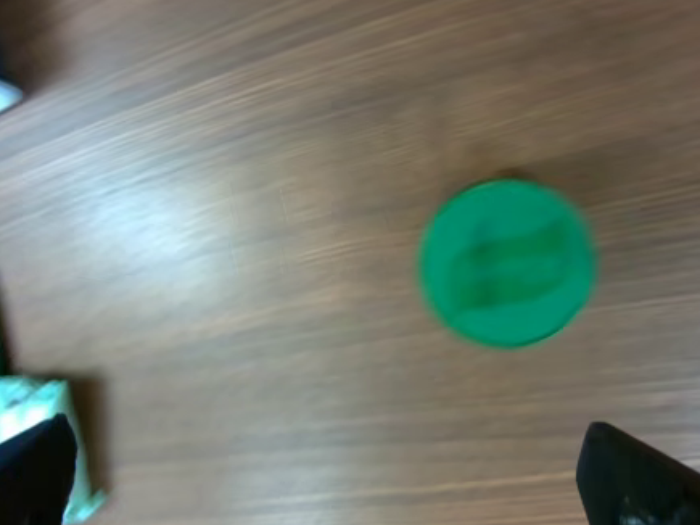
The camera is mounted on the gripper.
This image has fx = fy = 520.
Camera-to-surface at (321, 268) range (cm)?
30.8 cm
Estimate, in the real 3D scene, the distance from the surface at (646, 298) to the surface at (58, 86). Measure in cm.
36.8 cm
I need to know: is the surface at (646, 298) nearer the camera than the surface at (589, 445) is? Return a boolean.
false
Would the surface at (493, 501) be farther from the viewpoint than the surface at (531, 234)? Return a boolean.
true
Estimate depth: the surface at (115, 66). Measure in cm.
31.4 cm
